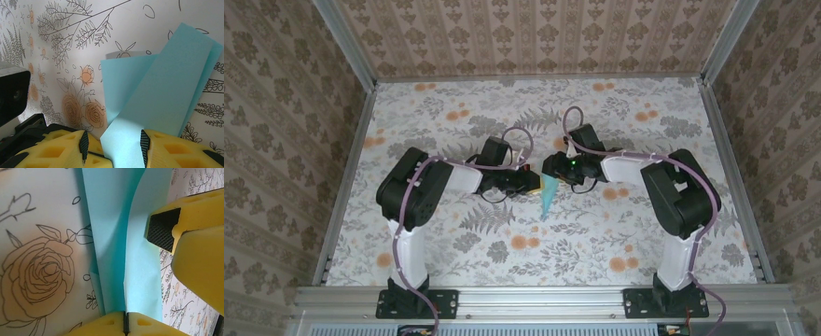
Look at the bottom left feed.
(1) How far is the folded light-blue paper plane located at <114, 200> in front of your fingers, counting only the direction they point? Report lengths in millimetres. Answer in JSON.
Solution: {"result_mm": 16}
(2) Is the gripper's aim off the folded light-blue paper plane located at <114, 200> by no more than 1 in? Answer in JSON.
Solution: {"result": false}
